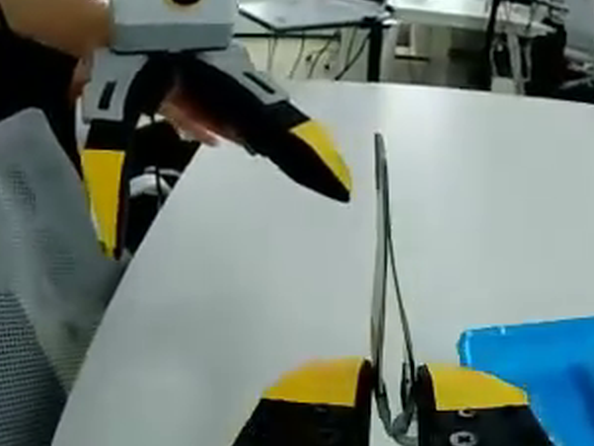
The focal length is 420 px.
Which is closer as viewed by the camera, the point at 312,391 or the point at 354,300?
the point at 312,391

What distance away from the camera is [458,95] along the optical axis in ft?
2.368

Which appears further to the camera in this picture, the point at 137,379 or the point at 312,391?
the point at 137,379

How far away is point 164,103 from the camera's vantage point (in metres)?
0.258

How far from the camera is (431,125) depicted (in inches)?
23.72

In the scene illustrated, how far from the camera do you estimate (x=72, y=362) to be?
30.1 centimetres

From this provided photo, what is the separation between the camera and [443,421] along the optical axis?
8.0 cm

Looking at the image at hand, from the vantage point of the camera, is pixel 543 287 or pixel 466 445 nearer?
pixel 466 445

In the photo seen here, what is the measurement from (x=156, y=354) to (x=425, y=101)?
2.012ft

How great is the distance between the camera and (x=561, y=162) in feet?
1.634

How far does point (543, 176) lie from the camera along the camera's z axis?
1.537ft

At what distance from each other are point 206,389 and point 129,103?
7.15 inches

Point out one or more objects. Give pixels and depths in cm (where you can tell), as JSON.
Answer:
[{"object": "container", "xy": [587, 413], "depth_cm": 21.0}, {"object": "tweezers", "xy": [385, 265]}]

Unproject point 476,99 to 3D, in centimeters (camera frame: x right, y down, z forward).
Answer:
(33.4, -23.2, 70.7)

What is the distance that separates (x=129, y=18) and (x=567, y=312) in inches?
14.90

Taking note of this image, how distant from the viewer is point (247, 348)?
28.9 centimetres

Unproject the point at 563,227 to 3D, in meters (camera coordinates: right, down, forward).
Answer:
(0.280, 0.012, 0.379)

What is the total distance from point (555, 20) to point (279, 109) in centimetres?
253.2
